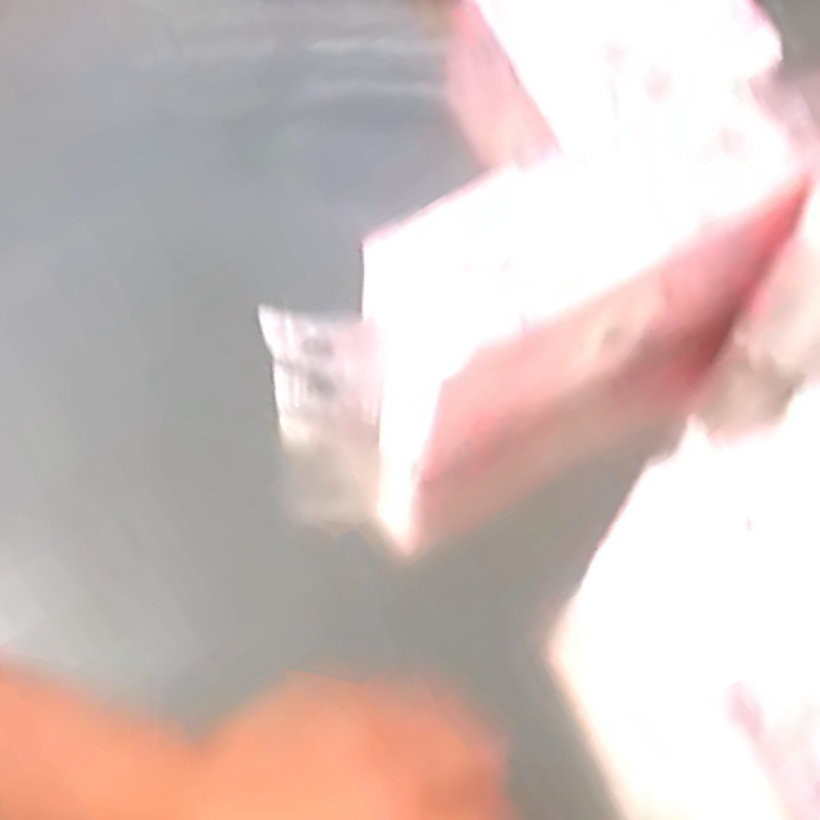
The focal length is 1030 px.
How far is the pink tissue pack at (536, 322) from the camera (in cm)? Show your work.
Edges: (279, 430), (814, 152)
Real size ≈ 35.4 cm
Size in the image = sqrt((814 - 279)^2 + (430 - 152)^2) = 603 px
Depth = focal length * real size / size in the image = 1030 * 35.4 / 603 = 60.5 cm
